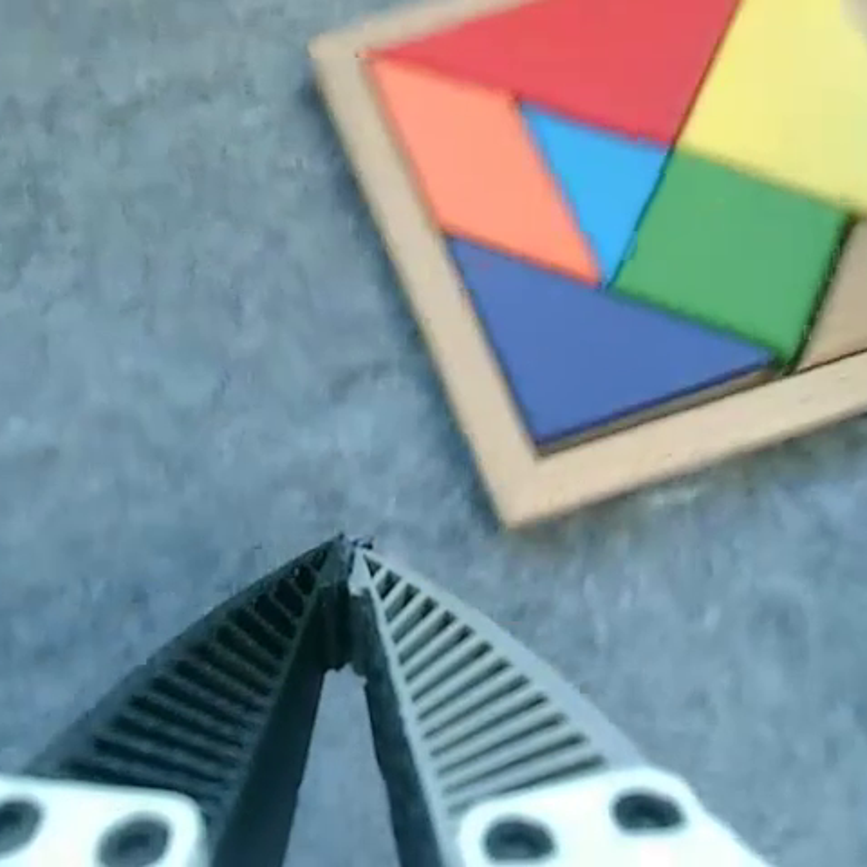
- Please report the distance between the lens and the red triangle located at (x=616, y=64).
- Depth: 17.4 cm.
- Please report the distance between the lens and the green square.
- Depth: 15.8 cm.
- To pick up the green square, how wide is it across?
- roughly 3.6 cm
